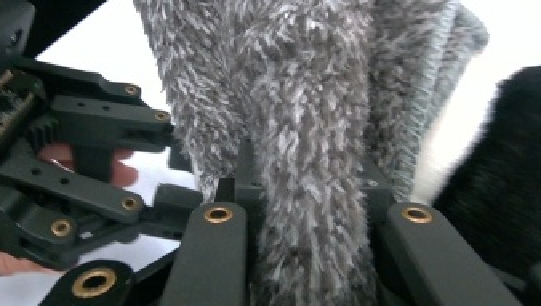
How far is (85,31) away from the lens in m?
0.366

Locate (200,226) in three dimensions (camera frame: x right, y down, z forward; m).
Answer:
(-0.014, 0.014, 0.069)

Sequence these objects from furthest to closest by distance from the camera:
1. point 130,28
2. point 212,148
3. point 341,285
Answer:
1. point 130,28
2. point 212,148
3. point 341,285

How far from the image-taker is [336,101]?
73mm

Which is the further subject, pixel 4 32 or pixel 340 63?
pixel 4 32

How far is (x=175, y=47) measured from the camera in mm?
96

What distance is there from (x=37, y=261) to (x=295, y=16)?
11.2 cm

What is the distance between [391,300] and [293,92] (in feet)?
0.149

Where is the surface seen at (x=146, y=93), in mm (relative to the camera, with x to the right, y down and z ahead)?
(-109, -52, 302)

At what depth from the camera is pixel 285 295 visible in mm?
73

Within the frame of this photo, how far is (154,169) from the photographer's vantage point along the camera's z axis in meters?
0.263

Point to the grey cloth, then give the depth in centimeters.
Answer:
(306,92), 7.3 centimeters

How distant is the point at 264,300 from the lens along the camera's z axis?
7.5 cm

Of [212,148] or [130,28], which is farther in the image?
[130,28]

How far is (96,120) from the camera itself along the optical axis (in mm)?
147

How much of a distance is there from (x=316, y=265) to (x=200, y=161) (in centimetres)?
4.8

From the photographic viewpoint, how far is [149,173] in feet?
0.860

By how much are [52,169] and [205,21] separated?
0.076 m
